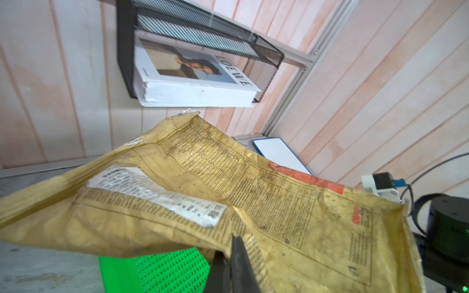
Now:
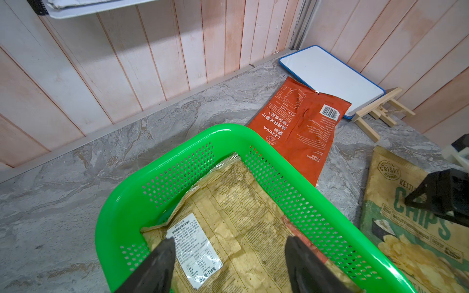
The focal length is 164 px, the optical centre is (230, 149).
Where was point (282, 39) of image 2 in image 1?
[257, 127]
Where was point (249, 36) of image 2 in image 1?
[235, 120]
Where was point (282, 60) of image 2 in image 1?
[255, 141]
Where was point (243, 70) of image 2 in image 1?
hidden
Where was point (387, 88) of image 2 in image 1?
hidden
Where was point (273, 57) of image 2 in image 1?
[249, 137]
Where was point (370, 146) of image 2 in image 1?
hidden
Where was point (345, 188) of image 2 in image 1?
hidden
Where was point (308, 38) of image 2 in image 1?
[275, 131]
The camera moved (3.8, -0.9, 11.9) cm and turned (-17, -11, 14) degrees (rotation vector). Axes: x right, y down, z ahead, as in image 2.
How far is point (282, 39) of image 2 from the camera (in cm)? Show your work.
Match in image 1: (257, 127)
Lens distortion: small, but non-square pixels can throw off triangulation
Estimated depth ≈ 59.5 cm
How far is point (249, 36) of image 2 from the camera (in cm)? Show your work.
Match in image 1: (235, 120)
Lens distortion: small, but non-square pixels can throw off triangulation
Estimated depth ≈ 49.5 cm
